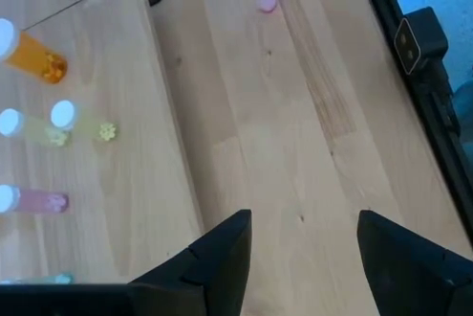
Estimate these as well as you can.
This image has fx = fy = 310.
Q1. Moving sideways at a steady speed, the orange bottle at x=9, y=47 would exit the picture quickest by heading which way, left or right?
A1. left

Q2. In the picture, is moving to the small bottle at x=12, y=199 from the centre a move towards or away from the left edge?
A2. towards

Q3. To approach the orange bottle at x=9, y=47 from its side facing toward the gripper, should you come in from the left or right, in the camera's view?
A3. right

